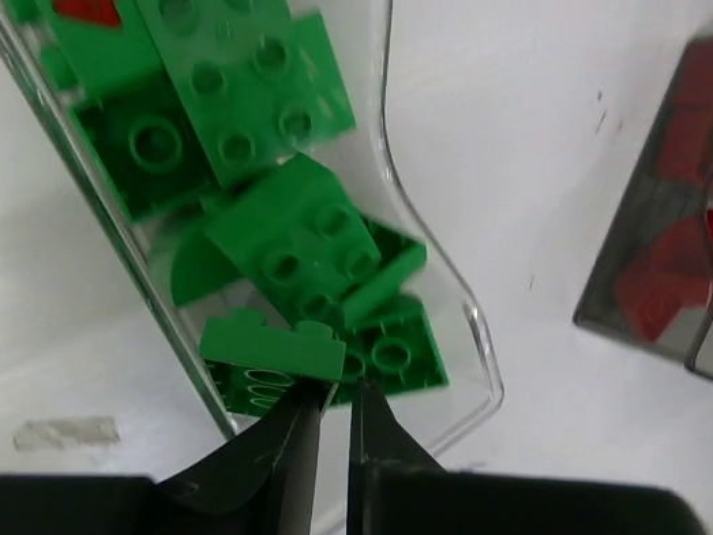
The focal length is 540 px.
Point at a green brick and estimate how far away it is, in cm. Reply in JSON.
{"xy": [254, 73], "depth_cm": 12.6}
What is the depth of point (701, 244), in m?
0.233
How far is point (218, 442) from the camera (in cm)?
19.9
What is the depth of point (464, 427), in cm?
26.2
